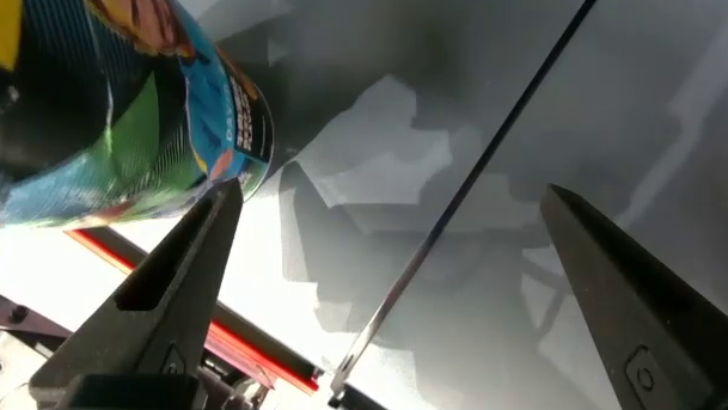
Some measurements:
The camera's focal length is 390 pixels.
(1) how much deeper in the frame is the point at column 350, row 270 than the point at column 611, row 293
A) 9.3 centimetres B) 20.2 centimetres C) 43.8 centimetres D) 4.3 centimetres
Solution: A
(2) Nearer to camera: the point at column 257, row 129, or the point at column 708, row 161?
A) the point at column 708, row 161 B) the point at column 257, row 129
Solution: B
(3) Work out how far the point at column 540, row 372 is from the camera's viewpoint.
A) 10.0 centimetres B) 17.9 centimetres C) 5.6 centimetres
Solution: B
